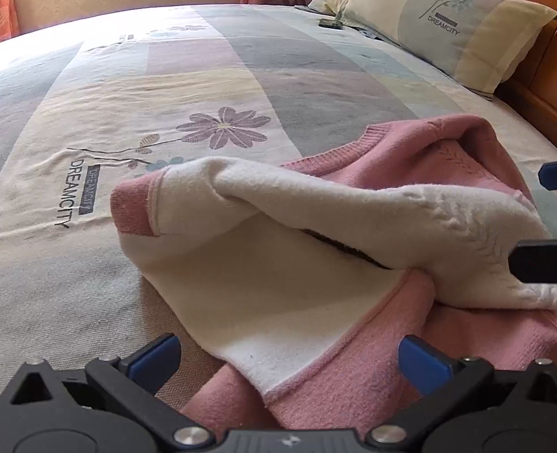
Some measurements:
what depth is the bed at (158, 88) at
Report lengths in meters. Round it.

0.45

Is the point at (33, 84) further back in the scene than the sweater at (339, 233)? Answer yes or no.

Yes

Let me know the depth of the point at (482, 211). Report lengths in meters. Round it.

0.18

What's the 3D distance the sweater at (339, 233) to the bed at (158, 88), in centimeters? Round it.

41

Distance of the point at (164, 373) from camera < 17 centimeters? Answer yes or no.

Yes

